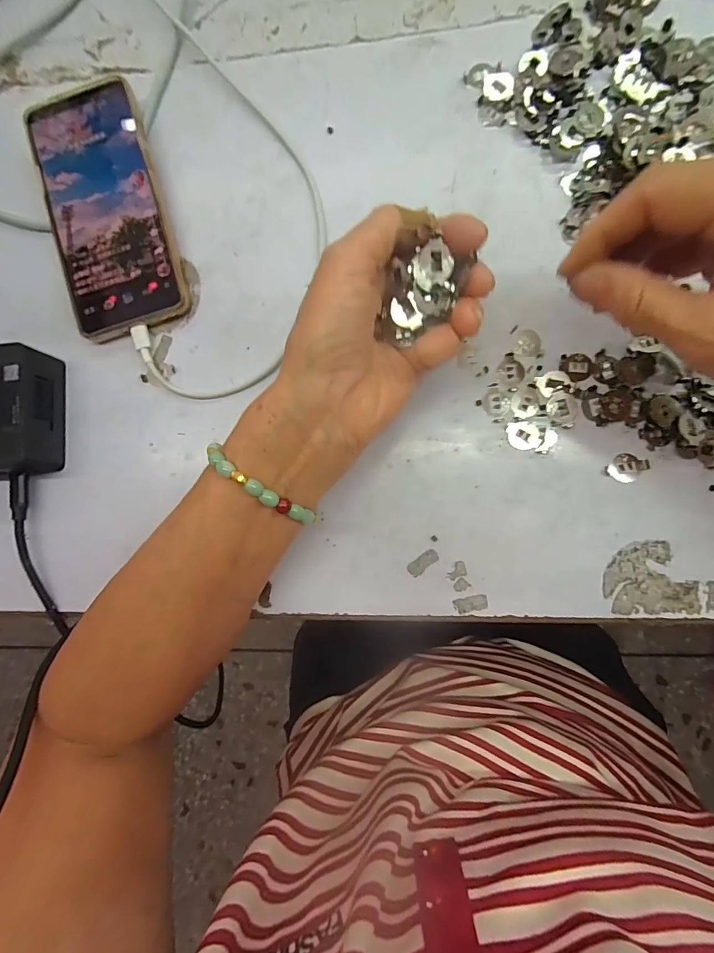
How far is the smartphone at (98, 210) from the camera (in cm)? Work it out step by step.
Edge pixels: (85, 85), (155, 326)
Physical size across the view ≈ 16.4 cm
Apparent size = sqrt((155 - 85)^2 + (326 - 85)^2) = 251 px
Focal length ≈ 420 px
Depth = focal length * physical size / apparent size = 420 * 16.4 / 251 = 27.4 cm
